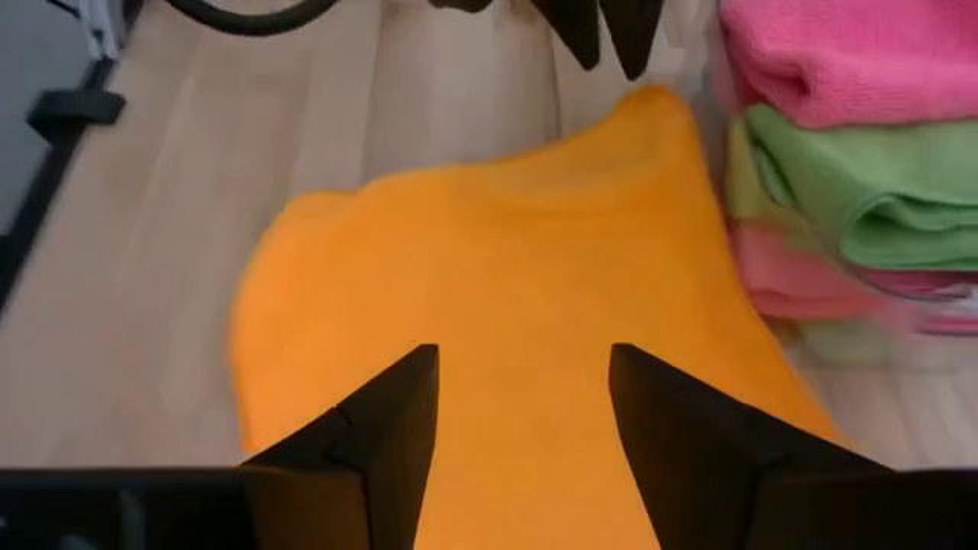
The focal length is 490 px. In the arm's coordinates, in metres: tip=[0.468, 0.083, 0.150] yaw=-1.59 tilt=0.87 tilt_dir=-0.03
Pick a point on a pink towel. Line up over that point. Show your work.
Pink towel: at (799, 289)
Where the gripper would land: (505, 469)
Gap right in the picture ≈ 0.146 m
Gap up in the picture ≈ 0.076 m
Picture right, in the arm's axes = (cos(yaw), sin(yaw)) = (cos(-1.59), sin(-1.59)) = (-0.019, -1.000)
Picture up, in the arm's axes = (-sin(yaw), cos(yaw)) = (1.000, -0.019)
Move = gap right × picture right + gap up × picture up = 0.146 × (-0.019, -1.000) + 0.076 × (1.000, -0.019) = (0.073, -0.147) m
Goal = tip + move = (0.468, 0.083) + (0.073, -0.147) = (0.541, -0.064) m
Length of the move = √(0.073² + (-0.147)²) = 0.164 m
Lined up before moving (within 0.02 m)? 0.164 ≥ 0.02, so no
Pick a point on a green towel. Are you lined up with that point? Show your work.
Green towel: at (877, 182)
Where the gripper would land: (505, 469)
Gap right in the picture ≈ 0.158 m
Gap up in the picture ≈ 0.101 m
Picture right, in the arm's axes = (cos(yaw), sin(yaw)) = (cos(-1.59), sin(-1.59)) = (-0.019, -1.000)
Picture up, in the arm's axes = (-sin(yaw), cos(yaw)) = (1.000, -0.019)
Move = gap right × picture right + gap up × picture up = 0.158 × (-0.019, -1.000) + 0.101 × (1.000, -0.019) = (0.098, -0.160) m
Goal = tip + move = (0.468, 0.083) + (0.098, -0.160) = (0.566, -0.077) m
Length of the move = √(0.098² + (-0.160)²) = 0.188 m
Lined up (within 0.02 m)? 0.188 ≥ 0.02, so no
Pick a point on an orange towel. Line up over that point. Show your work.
Orange towel: at (538, 257)
Where the gripper would land: (505, 469)
Gap right in the picture ≈ 0.023 m
Gap up in the picture ≈ 0.122 m
Picture right, in the arm's axes = (cos(yaw), sin(yaw)) = (cos(-1.59), sin(-1.59)) = (-0.019, -1.000)
Picture up, in the arm's axes = (-sin(yaw), cos(yaw)) = (1.000, -0.019)
Move = gap right × picture right + gap up × picture up = 0.023 × (-0.019, -1.000) + 0.122 × (1.000, -0.019) = (0.122, -0.025) m
Goal = tip + move = (0.468, 0.083) + (0.122, -0.025) = (0.590, 0.058) m
Length of the move = √(0.122² + (-0.025)²) = 0.125 m
Lined up before moving (within 0.02 m)? 0.125 ≥ 0.02, so no
